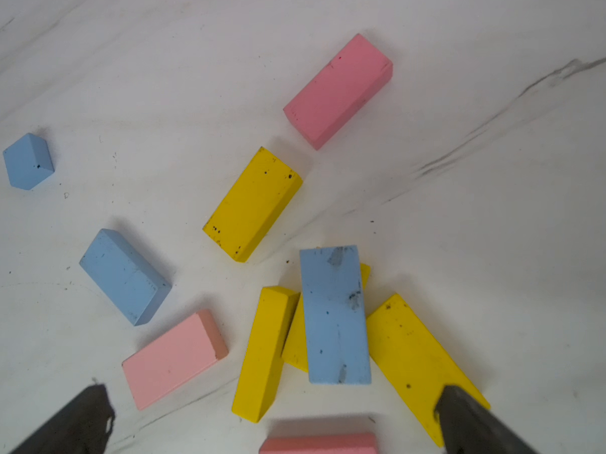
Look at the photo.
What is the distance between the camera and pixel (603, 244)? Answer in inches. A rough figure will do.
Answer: Somewhere near 7 in.
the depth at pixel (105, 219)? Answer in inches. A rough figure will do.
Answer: 9 in.
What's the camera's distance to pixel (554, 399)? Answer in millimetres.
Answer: 175 mm or so.
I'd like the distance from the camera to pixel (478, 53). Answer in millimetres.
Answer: Its depth is about 201 mm.
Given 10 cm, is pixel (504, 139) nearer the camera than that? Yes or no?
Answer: No.
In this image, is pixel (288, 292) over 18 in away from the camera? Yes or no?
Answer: No.
